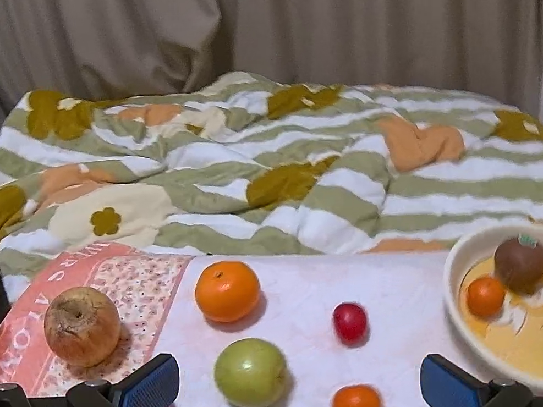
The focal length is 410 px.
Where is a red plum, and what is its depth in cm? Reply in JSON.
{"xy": [350, 323], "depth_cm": 33.3}
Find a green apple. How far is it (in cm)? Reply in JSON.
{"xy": [251, 373], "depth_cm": 27.9}
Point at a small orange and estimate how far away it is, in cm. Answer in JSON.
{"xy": [356, 406], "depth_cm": 26.8}
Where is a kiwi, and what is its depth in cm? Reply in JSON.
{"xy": [521, 263], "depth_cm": 34.0}
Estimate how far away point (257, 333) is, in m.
0.357
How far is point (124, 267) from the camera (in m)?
0.432
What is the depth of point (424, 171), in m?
0.868
